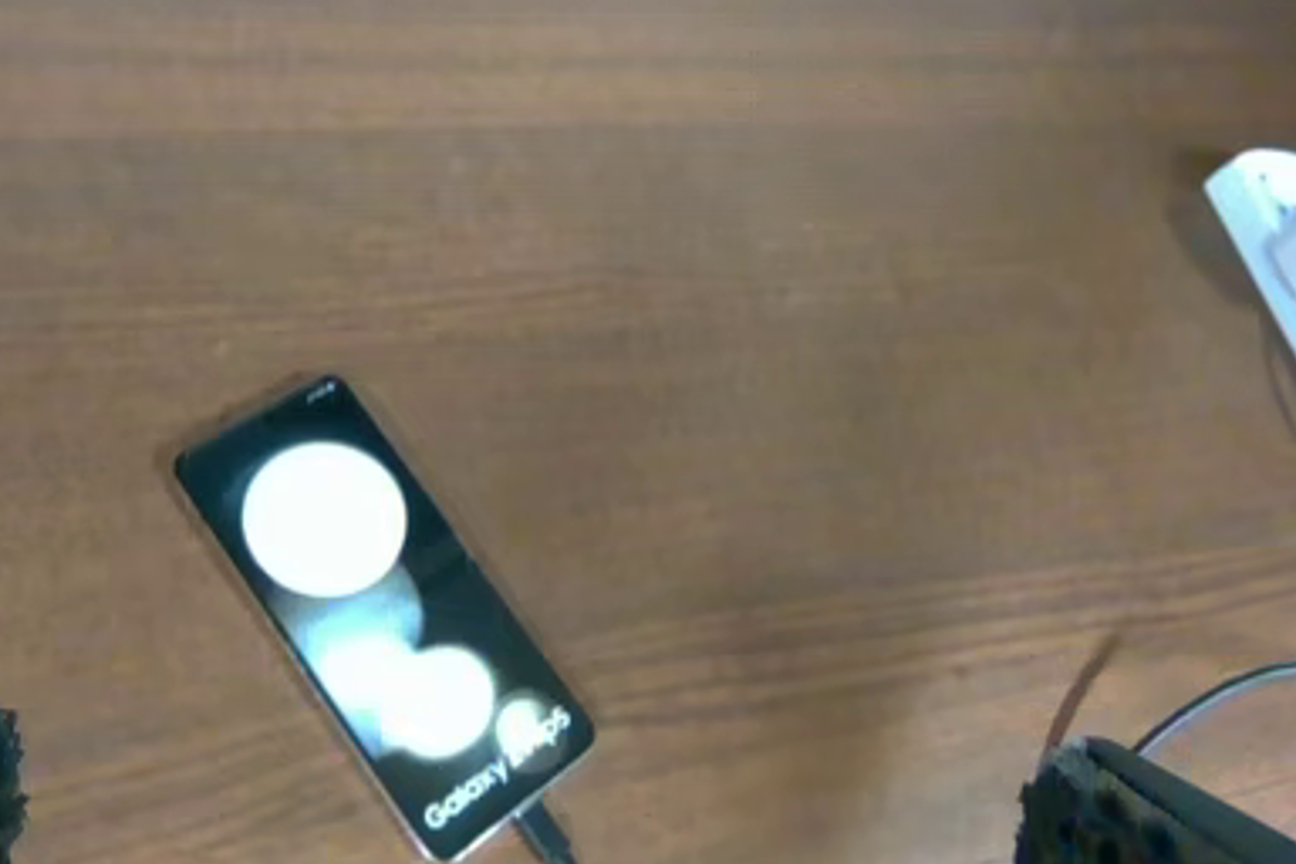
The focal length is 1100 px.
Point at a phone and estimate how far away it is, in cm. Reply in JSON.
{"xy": [443, 690], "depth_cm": 37.0}
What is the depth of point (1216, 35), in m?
0.692
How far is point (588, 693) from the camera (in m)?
0.389
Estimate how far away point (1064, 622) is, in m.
0.456
